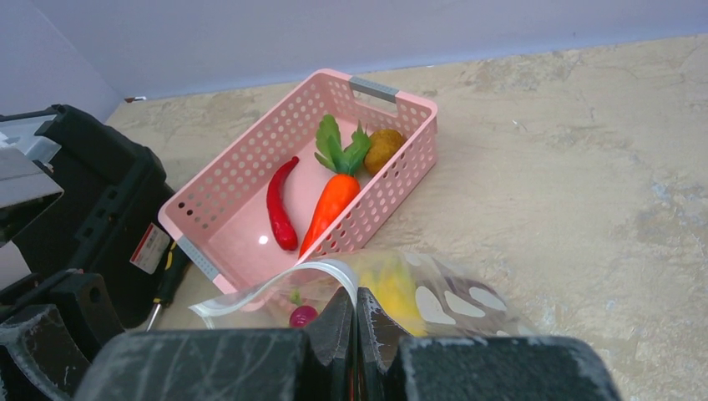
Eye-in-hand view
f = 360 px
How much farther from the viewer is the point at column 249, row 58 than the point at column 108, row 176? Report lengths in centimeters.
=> About 28.4 centimetres
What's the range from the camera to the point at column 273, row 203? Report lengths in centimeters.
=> About 46.1 centimetres
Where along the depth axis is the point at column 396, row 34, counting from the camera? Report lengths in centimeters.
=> About 58.1 centimetres
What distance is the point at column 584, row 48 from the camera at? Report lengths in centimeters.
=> About 51.3 centimetres
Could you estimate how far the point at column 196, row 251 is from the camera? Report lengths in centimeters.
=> About 37.4 centimetres
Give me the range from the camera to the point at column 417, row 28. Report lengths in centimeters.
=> About 56.7 centimetres
